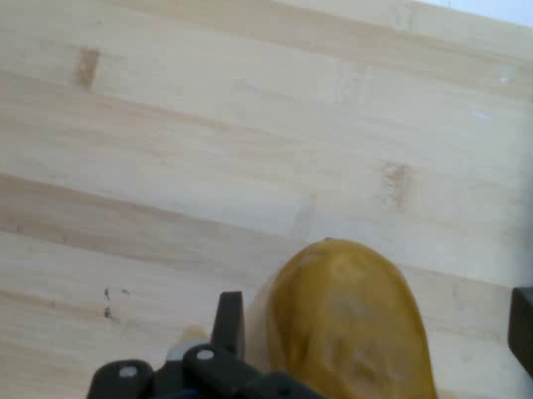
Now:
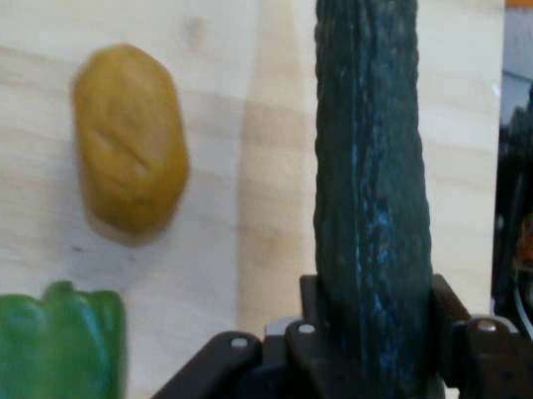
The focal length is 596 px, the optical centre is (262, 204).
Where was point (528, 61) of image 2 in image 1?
out of view
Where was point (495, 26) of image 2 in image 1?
out of view
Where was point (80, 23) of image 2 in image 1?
[255, 171]
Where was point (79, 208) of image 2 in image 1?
out of view
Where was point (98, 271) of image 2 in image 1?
out of view
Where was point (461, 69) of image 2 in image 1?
out of view
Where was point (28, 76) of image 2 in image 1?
[194, 249]
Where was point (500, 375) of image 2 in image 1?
on the gripper
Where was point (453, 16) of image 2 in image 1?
out of view
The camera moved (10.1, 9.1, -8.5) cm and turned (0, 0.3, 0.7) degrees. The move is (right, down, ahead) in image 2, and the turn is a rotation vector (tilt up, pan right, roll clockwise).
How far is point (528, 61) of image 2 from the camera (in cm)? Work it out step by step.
Match in image 1: out of view, so can't triangulate
Estimated depth: about 107.9 cm
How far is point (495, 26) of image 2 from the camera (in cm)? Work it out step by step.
Match in image 1: out of view, so can't triangulate
Estimated depth: about 37.9 cm
